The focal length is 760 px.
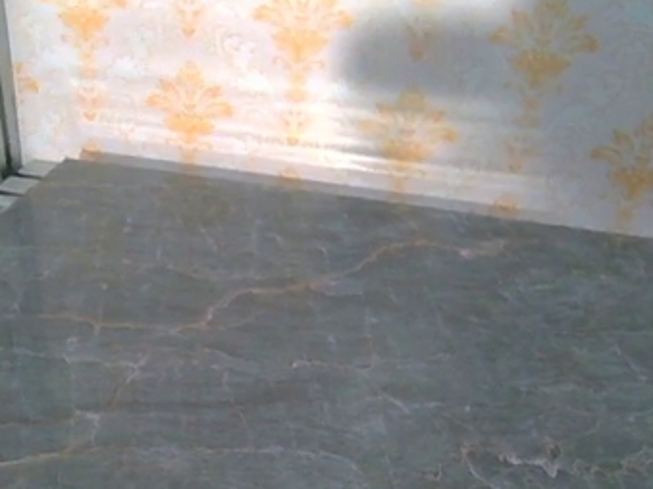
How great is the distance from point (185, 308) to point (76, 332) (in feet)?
0.174

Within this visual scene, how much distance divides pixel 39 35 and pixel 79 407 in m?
0.309

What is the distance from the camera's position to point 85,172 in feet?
1.585

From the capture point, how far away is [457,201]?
503 mm

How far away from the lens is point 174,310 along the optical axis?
1.159 ft

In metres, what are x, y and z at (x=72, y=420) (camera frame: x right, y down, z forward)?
(-0.098, 0.068, 0.279)

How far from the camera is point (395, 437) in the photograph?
0.291m

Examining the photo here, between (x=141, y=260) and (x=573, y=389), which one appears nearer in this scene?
(x=573, y=389)

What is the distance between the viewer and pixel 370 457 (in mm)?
279

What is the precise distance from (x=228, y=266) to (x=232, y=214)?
64 millimetres

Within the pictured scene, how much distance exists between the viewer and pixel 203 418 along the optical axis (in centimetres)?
28.8

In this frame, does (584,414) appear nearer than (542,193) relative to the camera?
Yes

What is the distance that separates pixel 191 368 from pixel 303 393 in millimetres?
49

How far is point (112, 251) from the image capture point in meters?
0.397

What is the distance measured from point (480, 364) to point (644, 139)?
0.215 meters

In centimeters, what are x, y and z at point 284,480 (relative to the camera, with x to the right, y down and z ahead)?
(-1.5, 8.4, 26.4)

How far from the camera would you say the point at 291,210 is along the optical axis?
1.507ft

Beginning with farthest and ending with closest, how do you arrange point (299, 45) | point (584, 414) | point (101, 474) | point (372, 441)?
1. point (299, 45)
2. point (584, 414)
3. point (372, 441)
4. point (101, 474)

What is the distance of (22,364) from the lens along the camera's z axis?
1.003 ft

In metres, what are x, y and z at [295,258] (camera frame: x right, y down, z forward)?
(-0.017, 0.008, 0.409)

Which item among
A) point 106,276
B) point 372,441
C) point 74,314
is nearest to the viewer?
point 372,441

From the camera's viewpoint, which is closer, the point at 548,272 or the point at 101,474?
the point at 101,474

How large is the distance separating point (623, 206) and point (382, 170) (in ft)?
0.492
